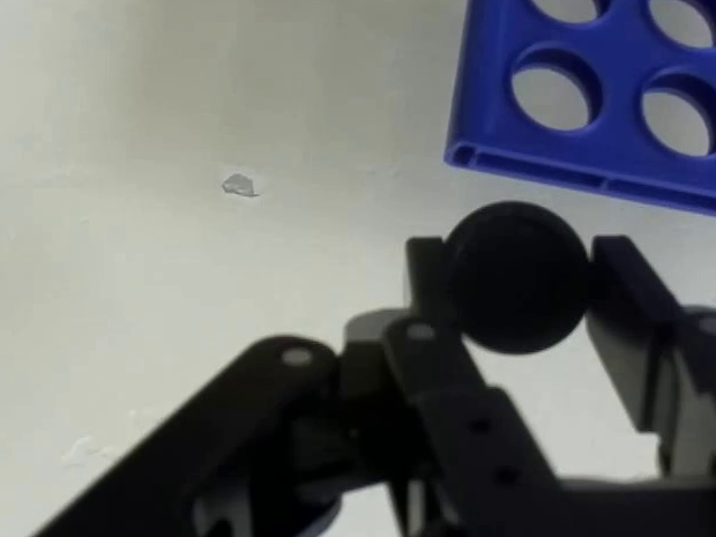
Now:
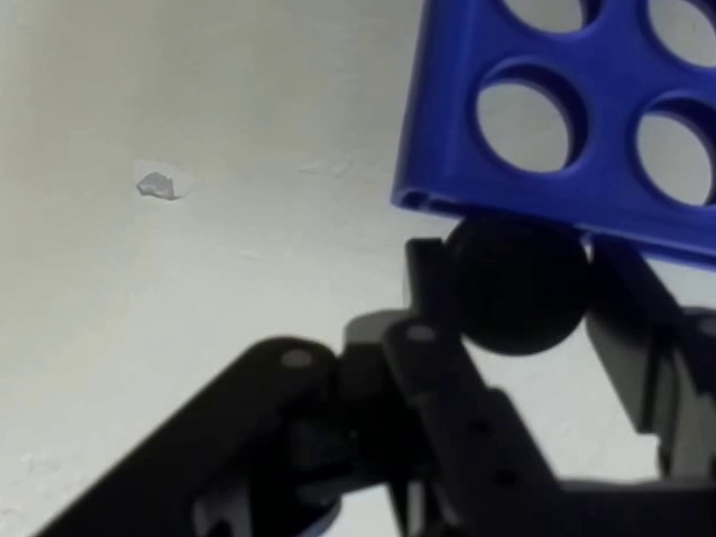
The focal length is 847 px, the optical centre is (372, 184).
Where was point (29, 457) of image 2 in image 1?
[133, 414]
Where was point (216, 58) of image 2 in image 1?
[287, 77]
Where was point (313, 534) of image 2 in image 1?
on the gripper
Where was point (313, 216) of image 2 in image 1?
[373, 210]
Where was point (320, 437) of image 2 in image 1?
on the gripper
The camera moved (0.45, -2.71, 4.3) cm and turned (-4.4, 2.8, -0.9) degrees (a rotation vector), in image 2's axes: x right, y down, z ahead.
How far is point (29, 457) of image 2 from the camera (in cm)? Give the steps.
Match in image 1: (133, 414)
Lens distortion: small
Without the rotation = (133, 414) rotated by (4.4, -2.8, 0.9) degrees = (89, 344)
Disparity in y = 344 - 457 = -113 px
Pixels from centre = 344 - 184 = 160 px
Depth = (focal length · move down - pixels from centre · move ahead) / disparity = (847 · (-2.71) - 160 · 4.3) / (-113) = (-2295.37 - 688) / (-113) = -2983.37 / (-113) = 26.4 cm
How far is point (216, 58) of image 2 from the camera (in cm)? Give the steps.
Match in image 1: (287, 77)
Lens distortion: small
Without the rotation = (287, 77) rotated by (4.4, -2.8, 0.9) degrees = (246, 8)
Disparity in y = 8 - 58 = -50 px
Pixels from centre = 8 - 184 = -176 px
Depth = (focal length · move down - pixels from centre · move ahead) / disparity = (847 · (-2.71) - (-176) · 4.3) / (-50) = (-2295.37 - (-756.8)) / (-50) = -1538.57 / (-50) = 30.8 cm
